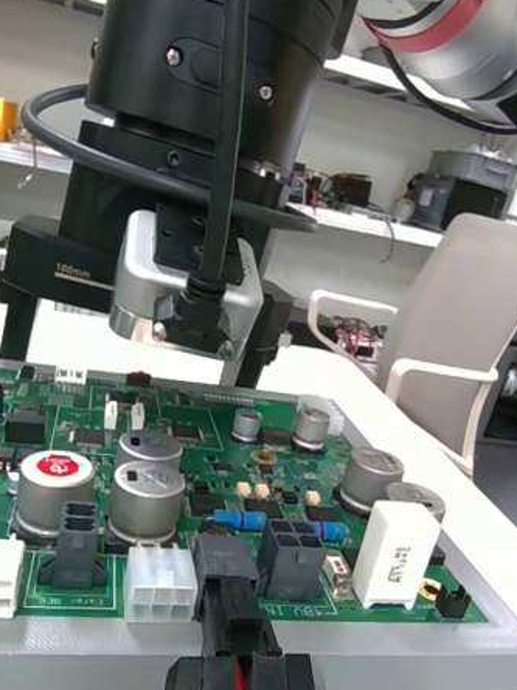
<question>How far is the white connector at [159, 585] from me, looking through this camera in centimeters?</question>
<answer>12.2cm</answer>
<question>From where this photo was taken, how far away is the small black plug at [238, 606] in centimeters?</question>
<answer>11.4cm</answer>
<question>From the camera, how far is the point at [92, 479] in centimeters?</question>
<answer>14.6cm</answer>
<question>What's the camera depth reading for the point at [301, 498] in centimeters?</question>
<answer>19.0cm</answer>
